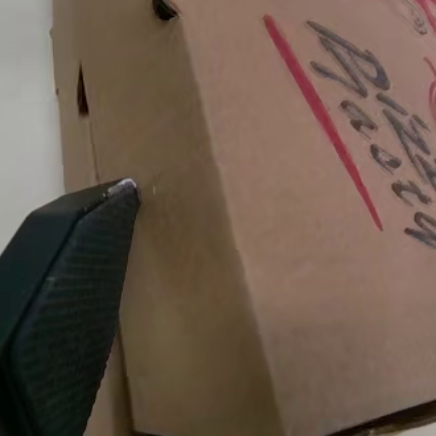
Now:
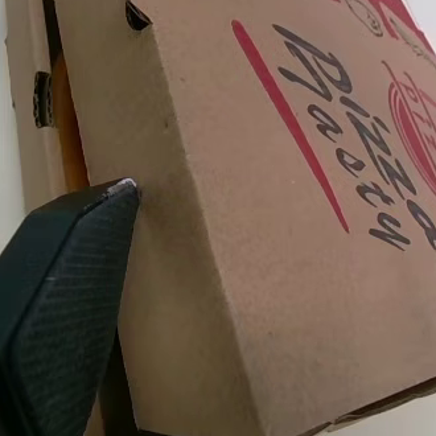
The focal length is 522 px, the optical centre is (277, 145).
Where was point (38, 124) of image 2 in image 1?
[82, 113]
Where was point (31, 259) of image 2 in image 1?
on the gripper
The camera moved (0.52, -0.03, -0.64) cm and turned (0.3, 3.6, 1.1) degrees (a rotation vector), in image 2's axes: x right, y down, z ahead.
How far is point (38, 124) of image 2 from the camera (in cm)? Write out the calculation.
Match in image 1: (82, 113)
Lens distortion: small
With the camera's turn undone = (82, 113) rotated by (-0.3, -3.6, -1.1) degrees = (43, 119)
Disparity in x = 43 - 38 = 5 px, too small to triangulate
Depth by eye: about 13.3 cm
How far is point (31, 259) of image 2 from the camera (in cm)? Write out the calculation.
Match in image 1: it moves with the camera, so can't triangulate
Depth by eye: about 6.6 cm
